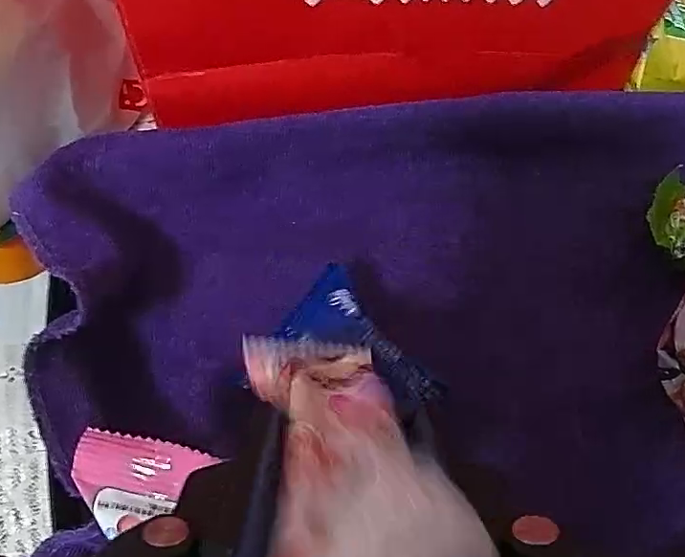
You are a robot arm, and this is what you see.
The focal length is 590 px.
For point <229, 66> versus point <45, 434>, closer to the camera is point <45, 434>.
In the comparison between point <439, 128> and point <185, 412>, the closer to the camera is point <185, 412>.
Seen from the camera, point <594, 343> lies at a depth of 211 millimetres.
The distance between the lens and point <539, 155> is 241 millimetres.
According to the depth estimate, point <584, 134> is 237 millimetres from the camera.
